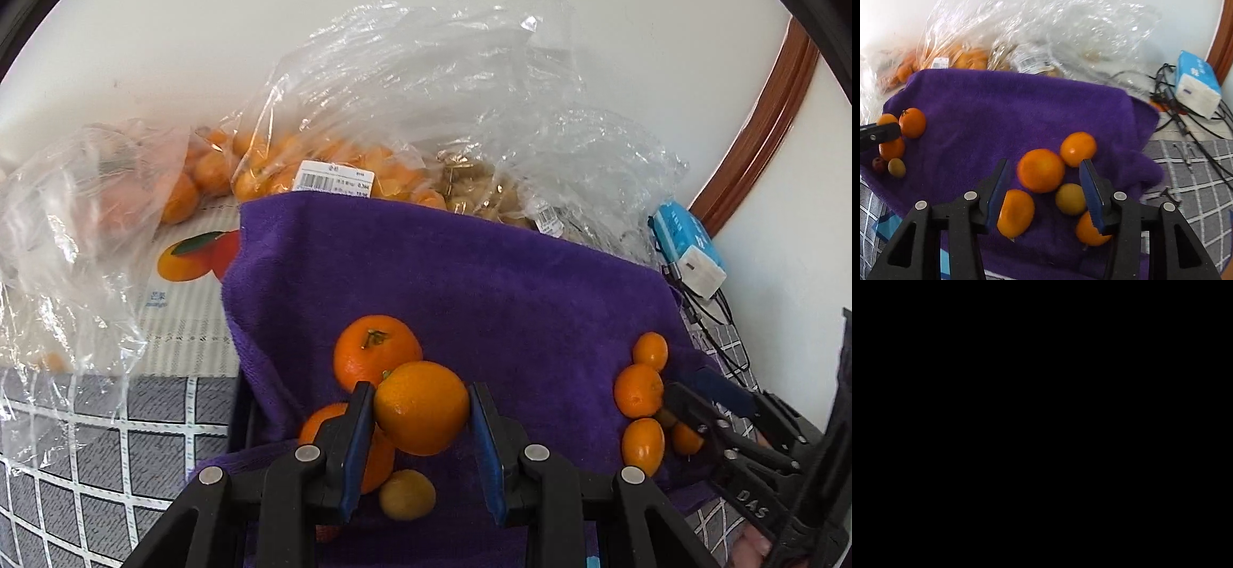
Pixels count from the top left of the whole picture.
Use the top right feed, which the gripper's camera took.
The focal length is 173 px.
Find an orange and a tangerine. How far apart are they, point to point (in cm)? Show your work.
Orange: at (1042, 170), depth ≈ 13.7 cm
Tangerine: at (1078, 149), depth ≈ 15.2 cm
Difference across the image ≈ 3.6 cm
Depth difference = 15.2 - 13.7 = 1.5 cm
Total distance = √(difference across the image² + depth difference²) = √(3.6² + 1.5²) = 3.9 cm
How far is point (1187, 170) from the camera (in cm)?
15.4
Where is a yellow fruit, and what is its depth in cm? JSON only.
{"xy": [1071, 198], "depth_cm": 12.8}
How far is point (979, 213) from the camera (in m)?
0.066
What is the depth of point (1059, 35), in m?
0.253
